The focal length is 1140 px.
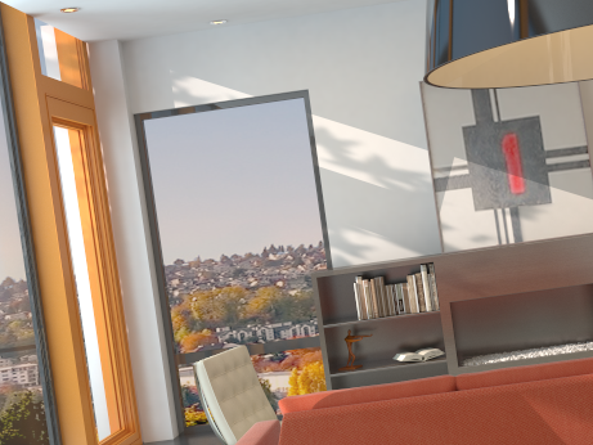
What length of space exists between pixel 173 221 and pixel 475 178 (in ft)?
8.02

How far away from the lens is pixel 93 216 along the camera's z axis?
29.1 feet

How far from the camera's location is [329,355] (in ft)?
27.7

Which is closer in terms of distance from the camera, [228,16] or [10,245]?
[10,245]

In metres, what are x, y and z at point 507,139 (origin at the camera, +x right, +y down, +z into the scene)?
(1.60, -0.63, 8.56)

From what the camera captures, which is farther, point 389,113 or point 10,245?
point 389,113

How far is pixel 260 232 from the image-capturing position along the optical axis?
29.9 feet

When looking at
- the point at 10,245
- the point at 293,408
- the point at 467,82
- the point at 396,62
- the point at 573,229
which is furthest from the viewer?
the point at 396,62

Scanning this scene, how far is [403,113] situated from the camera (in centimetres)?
889

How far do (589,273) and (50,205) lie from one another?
377 centimetres

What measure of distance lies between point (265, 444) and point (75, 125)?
4.53m

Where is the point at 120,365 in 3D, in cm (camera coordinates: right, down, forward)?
(-134, 110, 889)

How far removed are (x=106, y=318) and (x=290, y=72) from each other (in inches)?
93.4

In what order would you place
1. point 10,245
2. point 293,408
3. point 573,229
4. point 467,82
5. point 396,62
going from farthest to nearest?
point 396,62 > point 573,229 > point 10,245 > point 293,408 > point 467,82

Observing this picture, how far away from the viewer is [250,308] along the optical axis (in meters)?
9.13

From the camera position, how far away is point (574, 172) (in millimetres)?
8433

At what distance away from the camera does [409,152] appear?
29.1ft

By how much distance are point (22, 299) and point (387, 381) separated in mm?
2847

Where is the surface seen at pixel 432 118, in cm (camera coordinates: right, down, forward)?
(104, -79, 867)

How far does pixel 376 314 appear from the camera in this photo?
8.27m

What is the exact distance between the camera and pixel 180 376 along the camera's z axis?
921 cm

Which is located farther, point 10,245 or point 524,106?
point 524,106

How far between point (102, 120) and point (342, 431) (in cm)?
548
